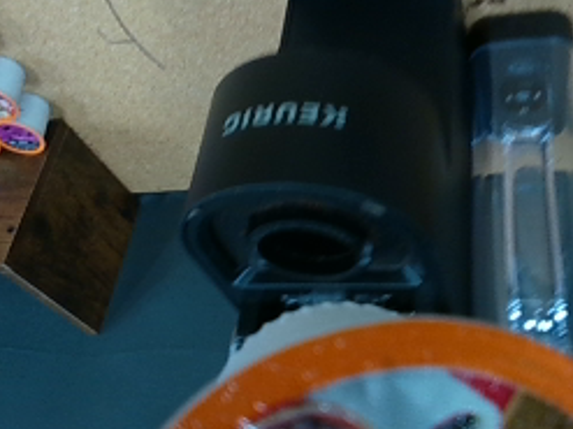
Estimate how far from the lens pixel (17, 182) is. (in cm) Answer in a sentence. It's about 71.1 cm away.
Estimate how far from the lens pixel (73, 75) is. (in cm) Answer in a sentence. It's about 67.6 cm away.
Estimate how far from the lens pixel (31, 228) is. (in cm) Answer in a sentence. It's about 69.1 cm away.
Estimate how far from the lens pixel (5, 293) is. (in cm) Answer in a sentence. It's about 83.2 cm away.
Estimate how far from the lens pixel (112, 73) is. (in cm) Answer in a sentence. It's about 66.3 cm away.
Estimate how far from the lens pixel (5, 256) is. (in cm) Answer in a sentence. It's about 66.2 cm away.
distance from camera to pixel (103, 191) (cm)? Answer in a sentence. The depth is 79.6 cm.
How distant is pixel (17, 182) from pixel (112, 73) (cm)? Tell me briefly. Roughly 15.0 cm in a straight line.
